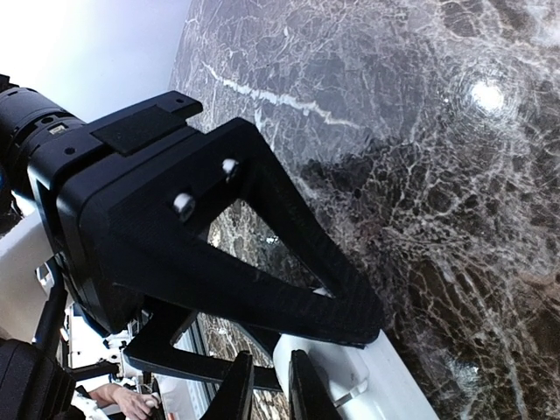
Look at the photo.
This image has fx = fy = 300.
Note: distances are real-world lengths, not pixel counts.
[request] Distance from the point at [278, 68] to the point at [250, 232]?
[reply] 9.7 cm
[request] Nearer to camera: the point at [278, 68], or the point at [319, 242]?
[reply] the point at [319, 242]
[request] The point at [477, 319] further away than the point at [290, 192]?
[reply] no
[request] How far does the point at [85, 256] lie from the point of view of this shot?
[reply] 6.4 cm
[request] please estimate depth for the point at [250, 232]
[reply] 18.1 cm
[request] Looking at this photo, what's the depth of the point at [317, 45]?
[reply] 12.4 cm
